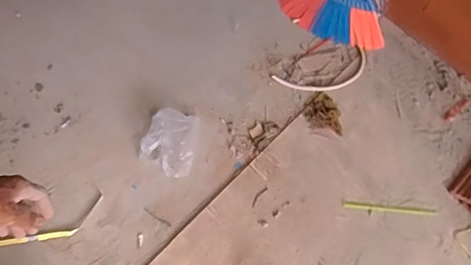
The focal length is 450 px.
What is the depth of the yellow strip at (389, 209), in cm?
127.1
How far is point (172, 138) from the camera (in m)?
1.245
